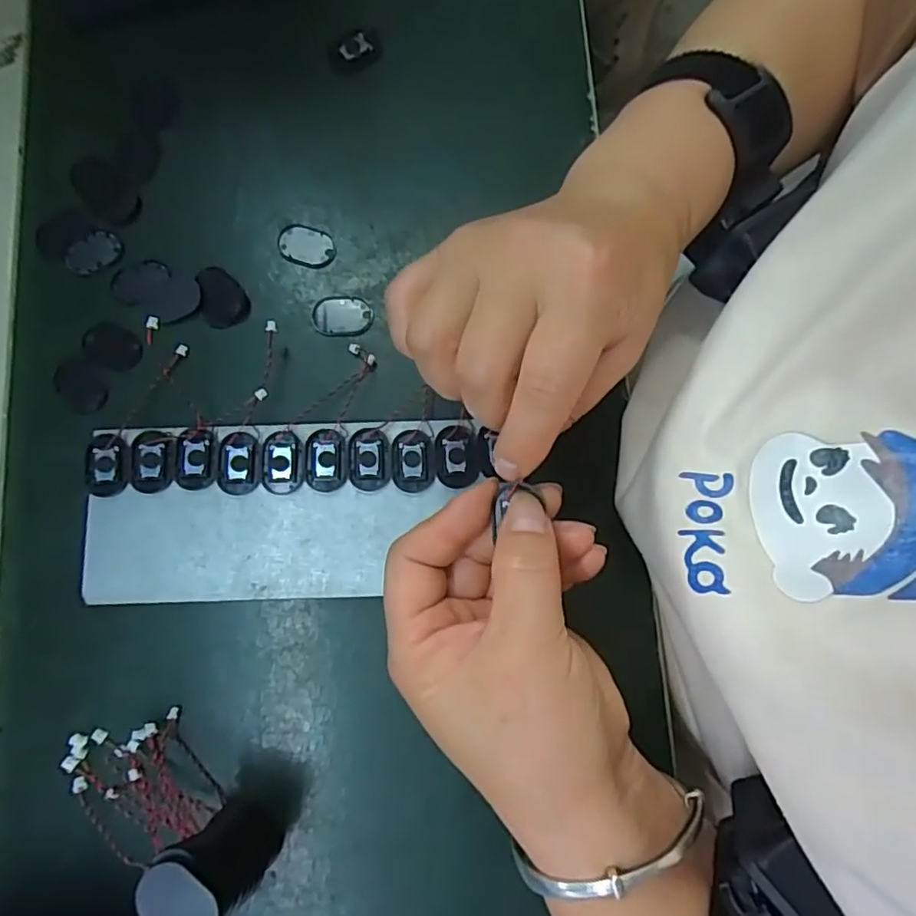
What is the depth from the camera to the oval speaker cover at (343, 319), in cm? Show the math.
Opposite edges: (311, 316), (374, 316)
Actual size across the line of sight ~ 3.0 cm
Size in the image = 374 - 311 = 63 px
Focal length ~ 610 px
Distance from the camera = focal length * actual size / size in the image = 610 * 3.0 / 63 = 29.0 cm
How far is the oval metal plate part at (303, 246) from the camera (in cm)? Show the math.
Opposite edges: (277, 245), (335, 245)
Actual size across the line of sight ~ 2.9 cm
Size in the image = 335 - 277 = 58 px
Distance from the camera = focal length * actual size / size in the image = 610 * 2.9 / 58 = 30.5 cm
